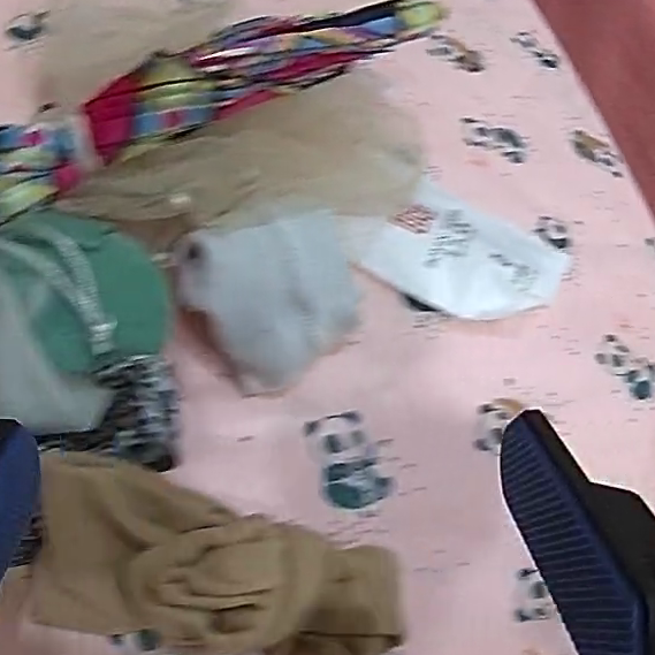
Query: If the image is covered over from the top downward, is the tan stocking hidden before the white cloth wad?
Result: No
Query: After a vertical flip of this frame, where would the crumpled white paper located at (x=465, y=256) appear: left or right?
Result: Right
